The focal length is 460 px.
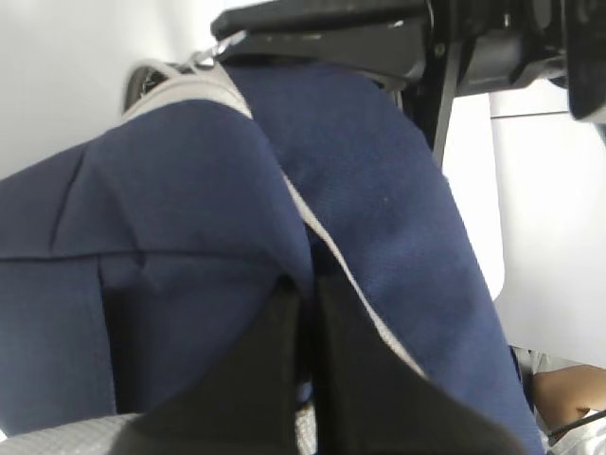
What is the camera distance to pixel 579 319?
0.840 metres

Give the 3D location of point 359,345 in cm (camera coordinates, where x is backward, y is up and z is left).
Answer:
(-8.2, -2.3, -1.0)

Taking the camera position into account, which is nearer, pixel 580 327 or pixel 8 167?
pixel 8 167

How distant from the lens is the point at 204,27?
0.349 m

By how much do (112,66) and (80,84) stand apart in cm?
2.5

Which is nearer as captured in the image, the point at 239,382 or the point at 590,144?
the point at 239,382

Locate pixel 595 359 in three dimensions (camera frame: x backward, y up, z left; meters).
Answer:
(-0.837, -0.263, -0.520)

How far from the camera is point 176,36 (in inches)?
13.11

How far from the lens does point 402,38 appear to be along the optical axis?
0.540 feet

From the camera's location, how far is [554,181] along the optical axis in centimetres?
79.7

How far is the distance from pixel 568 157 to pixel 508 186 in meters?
0.106

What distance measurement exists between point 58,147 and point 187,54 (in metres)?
0.115

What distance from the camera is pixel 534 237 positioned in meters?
0.846

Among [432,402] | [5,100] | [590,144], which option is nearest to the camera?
[432,402]

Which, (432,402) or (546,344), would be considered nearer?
(432,402)

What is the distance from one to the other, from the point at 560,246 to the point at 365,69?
0.799 meters

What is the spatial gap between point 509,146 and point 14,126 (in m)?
0.768

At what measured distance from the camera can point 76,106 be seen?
28.5 cm

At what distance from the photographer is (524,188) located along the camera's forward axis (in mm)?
830

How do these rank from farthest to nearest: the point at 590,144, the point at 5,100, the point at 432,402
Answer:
the point at 590,144
the point at 5,100
the point at 432,402

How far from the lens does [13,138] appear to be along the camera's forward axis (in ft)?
0.859

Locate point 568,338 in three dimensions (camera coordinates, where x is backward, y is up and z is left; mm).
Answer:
(-859, -231, -485)
